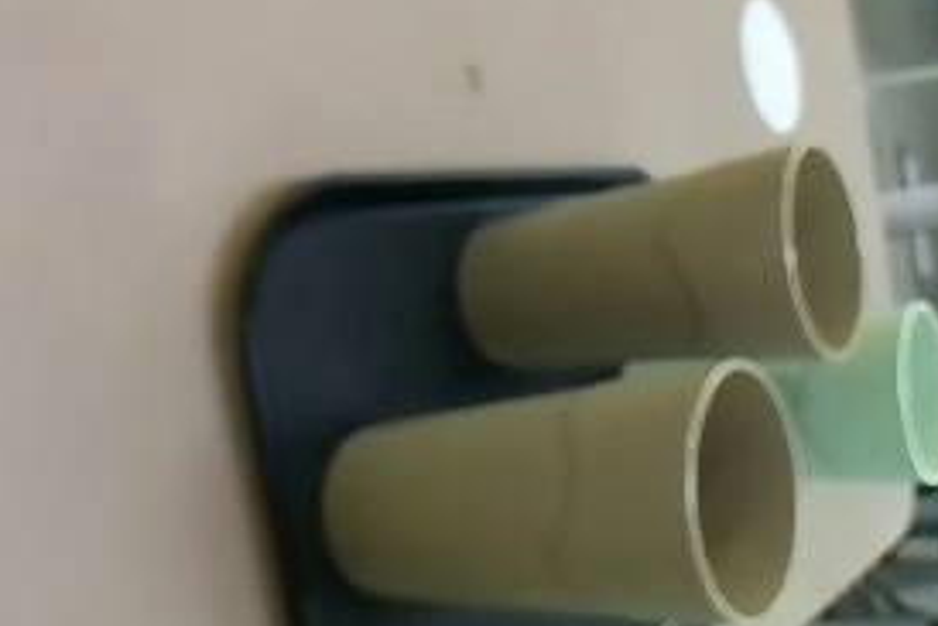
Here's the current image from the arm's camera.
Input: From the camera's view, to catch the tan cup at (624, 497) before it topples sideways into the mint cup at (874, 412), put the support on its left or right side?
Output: right
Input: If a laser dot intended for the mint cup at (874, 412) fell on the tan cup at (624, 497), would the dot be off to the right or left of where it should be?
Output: left
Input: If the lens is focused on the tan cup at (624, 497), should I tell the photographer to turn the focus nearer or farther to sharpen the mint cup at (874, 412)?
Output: farther
